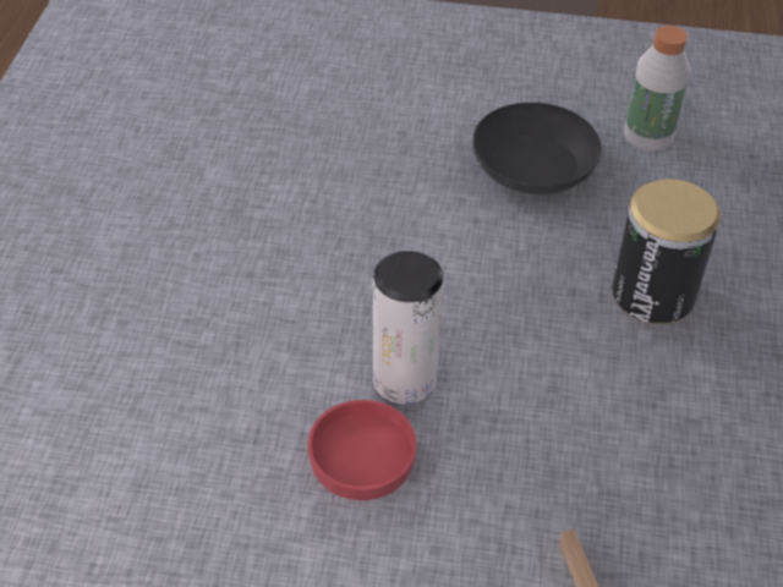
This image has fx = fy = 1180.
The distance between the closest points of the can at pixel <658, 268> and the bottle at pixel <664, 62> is 6.4 in.
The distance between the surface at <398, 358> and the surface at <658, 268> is 9.2 in.
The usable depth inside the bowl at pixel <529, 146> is 1.1 in.
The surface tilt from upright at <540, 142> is 89°.
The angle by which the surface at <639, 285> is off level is 90°.
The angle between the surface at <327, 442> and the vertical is 90°.
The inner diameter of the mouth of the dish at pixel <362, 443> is 3.1 in.
